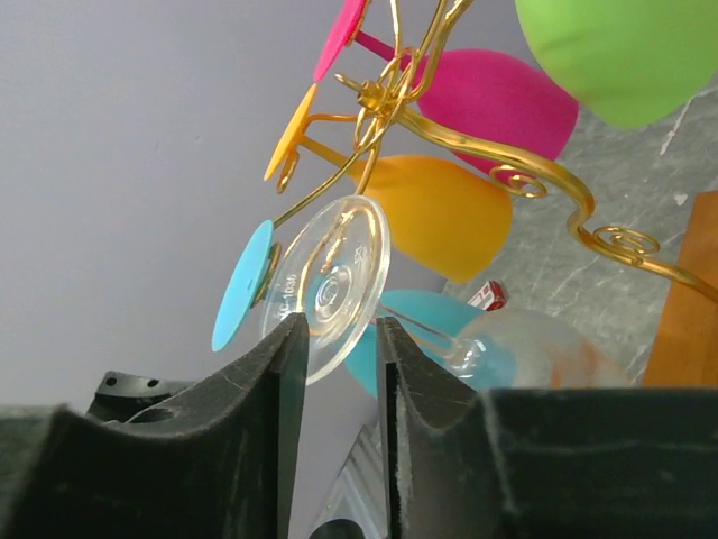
estimated depth of point column 549, row 54 (cm): 25.9
point column 440, row 185 depth from viewpoint (cm): 34.5
nearest pick (point column 109, row 305, point column 287, row 434): point column 287, row 434
depth at point column 594, row 110 (cm): 28.2
range to point column 11, row 266 (cm): 60.1
